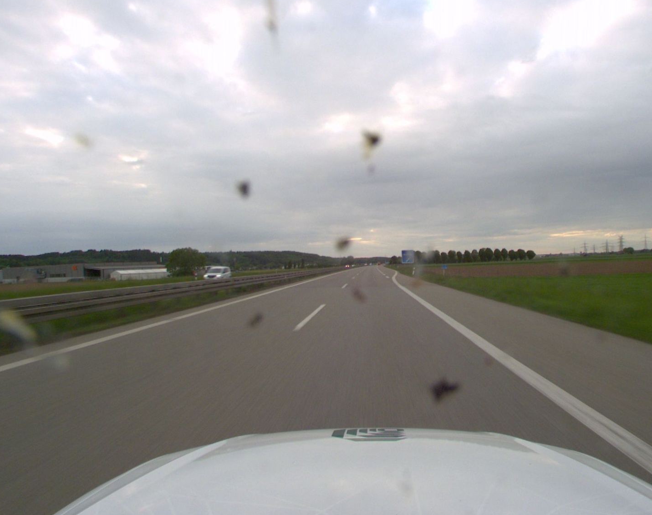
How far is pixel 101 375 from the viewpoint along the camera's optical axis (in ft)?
21.6

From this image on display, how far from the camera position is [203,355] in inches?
299

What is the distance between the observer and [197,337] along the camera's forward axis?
9.51 m

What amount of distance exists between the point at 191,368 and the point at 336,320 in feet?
19.1

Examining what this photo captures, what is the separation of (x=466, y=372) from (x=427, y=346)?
190 cm

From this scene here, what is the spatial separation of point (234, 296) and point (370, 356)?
52.0ft

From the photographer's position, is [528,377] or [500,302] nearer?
[528,377]

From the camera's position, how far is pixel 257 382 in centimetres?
575

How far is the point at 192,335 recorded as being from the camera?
1006 cm

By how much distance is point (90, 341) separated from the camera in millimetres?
9514

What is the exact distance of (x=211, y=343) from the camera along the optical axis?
29.0 ft

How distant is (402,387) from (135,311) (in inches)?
457

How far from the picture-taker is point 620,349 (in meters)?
7.08

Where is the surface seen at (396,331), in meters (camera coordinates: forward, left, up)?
(9.66, -1.61, -1.62)

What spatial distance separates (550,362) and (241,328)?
6913 millimetres

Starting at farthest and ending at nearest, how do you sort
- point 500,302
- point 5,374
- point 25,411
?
point 500,302, point 5,374, point 25,411

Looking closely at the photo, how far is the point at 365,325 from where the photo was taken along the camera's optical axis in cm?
1066

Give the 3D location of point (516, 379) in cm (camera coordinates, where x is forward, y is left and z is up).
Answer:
(554, -249, -156)

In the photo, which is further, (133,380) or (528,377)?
(133,380)

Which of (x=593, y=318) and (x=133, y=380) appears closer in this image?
(x=133, y=380)

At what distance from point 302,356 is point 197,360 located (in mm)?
1671

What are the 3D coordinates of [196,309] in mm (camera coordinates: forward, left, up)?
(15913, 4464, -1784)

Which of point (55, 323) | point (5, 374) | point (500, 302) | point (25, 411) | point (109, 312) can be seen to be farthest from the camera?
point (500, 302)
